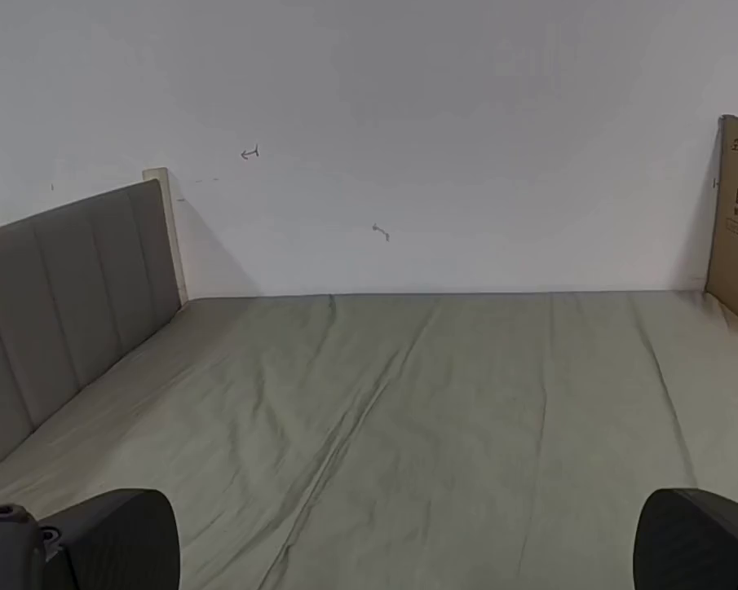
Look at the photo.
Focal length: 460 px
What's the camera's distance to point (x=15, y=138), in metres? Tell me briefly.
1.218 metres, roughly.
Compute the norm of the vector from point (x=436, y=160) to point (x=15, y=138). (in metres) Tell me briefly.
I'd say 1.381 metres.
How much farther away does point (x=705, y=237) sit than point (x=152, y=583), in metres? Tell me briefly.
Something like 0.974 metres.
